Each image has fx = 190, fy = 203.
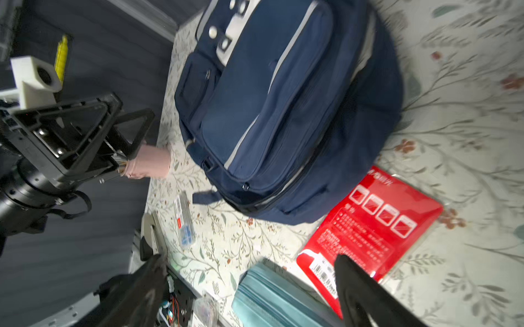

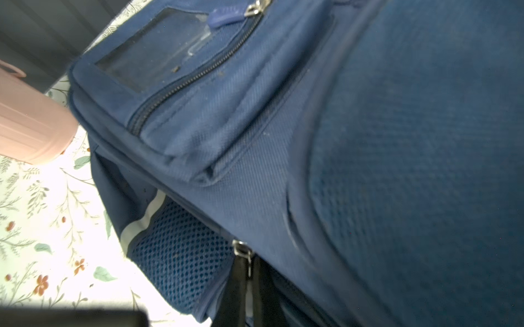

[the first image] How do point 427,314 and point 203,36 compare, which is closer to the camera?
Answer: point 427,314
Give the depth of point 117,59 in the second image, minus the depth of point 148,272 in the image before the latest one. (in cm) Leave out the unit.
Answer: 4.4
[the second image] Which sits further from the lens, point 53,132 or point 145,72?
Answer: point 53,132
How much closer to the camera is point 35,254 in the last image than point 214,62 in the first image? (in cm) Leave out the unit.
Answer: 13.5
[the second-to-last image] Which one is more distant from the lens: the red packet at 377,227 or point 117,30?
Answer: point 117,30
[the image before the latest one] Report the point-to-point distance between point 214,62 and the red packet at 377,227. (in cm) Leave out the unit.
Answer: 34.8
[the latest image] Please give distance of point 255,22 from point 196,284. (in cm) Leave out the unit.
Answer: 14.7
